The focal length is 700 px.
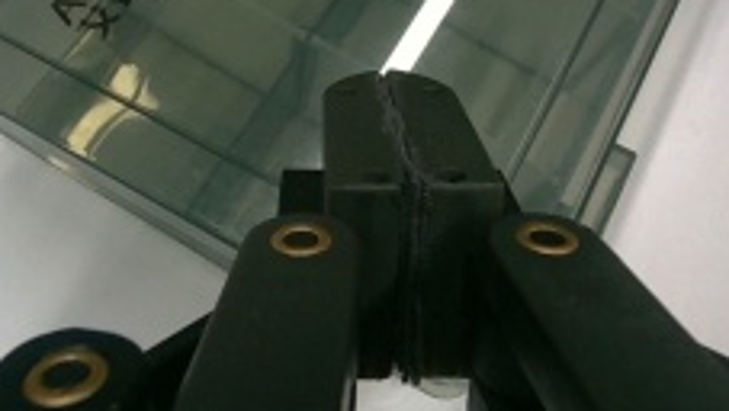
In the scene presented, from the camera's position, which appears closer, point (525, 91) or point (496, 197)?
point (496, 197)

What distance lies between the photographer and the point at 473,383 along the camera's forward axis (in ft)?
0.29

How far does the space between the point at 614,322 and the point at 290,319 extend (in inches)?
1.20

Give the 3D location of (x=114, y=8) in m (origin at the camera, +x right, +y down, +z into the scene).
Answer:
(-0.054, -0.043, 0.145)

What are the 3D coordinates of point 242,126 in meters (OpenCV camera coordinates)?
(-0.025, -0.016, 0.143)

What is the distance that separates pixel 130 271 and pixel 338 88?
87mm

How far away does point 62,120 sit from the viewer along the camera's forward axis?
0.444 feet

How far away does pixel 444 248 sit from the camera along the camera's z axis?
0.09 meters

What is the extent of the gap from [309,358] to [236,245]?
7.8cm

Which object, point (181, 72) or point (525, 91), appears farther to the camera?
point (525, 91)

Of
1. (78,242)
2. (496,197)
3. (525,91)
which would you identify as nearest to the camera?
(496,197)

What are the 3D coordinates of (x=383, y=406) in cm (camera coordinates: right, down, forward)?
(0.4, 4.9, 17.4)

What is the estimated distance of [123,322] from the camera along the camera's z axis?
17.0 cm

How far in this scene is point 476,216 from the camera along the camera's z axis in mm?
87

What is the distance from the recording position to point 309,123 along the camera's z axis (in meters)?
0.15

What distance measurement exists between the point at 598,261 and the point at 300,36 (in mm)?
94

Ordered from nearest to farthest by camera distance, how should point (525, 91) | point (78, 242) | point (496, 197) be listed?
point (496, 197) → point (78, 242) → point (525, 91)

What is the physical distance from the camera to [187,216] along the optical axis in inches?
5.30

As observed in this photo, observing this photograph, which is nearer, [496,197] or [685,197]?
[496,197]

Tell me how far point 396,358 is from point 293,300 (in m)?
0.03

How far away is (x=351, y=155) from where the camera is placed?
0.306 ft

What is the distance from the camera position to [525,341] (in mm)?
71

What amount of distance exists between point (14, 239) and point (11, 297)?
14mm
